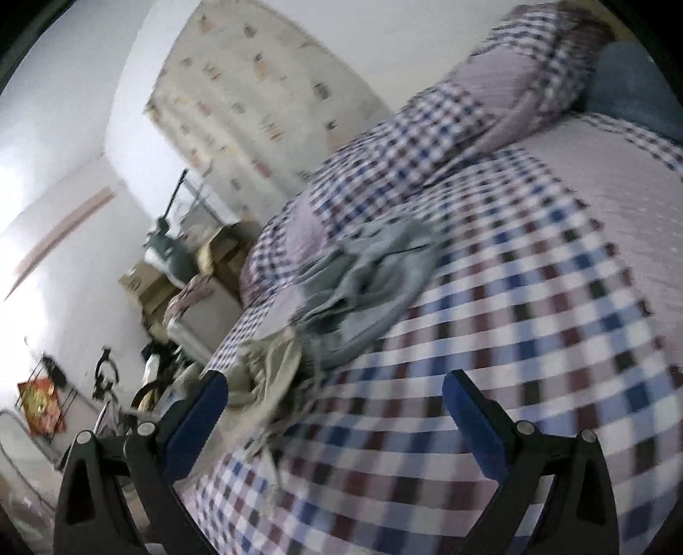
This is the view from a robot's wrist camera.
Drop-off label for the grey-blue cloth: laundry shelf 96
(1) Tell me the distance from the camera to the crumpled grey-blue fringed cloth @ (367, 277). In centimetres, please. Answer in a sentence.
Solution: I'd estimate 44.1 centimeters.
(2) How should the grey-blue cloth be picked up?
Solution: Pinch a raised fold gently and lift it slowly so it doesn't drag the other fabric along.
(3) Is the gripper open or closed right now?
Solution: Open, with its fingers apart
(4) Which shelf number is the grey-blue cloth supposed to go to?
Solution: It should go to laundry shelf 96.
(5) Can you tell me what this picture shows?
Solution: A gripper's two fingers reach towards a bed with checked bedding and crumpled cloths on it, with a patterned curtain and assorted household clutter in the background.
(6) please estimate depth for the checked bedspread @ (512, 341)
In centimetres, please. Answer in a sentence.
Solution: The depth is 21.9 centimeters.
